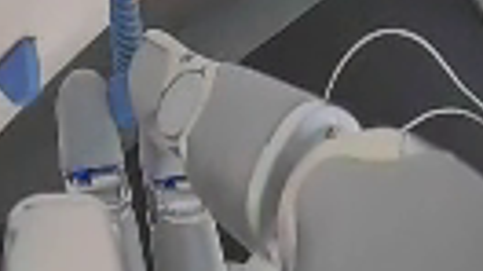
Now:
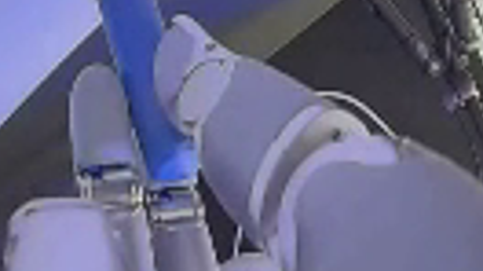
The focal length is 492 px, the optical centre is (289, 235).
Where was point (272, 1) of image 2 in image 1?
out of view
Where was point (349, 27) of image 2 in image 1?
out of view
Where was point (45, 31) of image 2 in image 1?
out of view
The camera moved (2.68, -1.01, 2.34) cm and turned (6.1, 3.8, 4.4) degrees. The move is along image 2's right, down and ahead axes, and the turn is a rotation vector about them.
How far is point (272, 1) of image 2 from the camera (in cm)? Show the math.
Match in image 1: out of view, so can't triangulate
Depth: about 41.2 cm
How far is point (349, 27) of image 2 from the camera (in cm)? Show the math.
Match in image 1: out of view, so can't triangulate
Depth: about 65.0 cm
